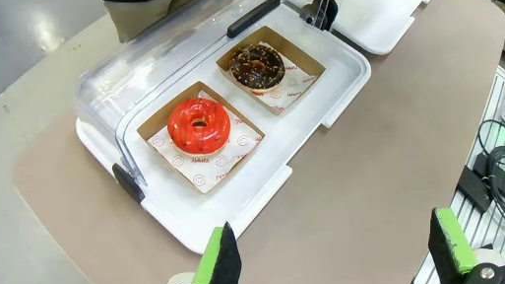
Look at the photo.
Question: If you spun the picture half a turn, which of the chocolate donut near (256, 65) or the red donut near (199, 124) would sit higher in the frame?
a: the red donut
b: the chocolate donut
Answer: a

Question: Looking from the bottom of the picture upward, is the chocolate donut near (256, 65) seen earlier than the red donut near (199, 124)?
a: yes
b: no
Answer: b

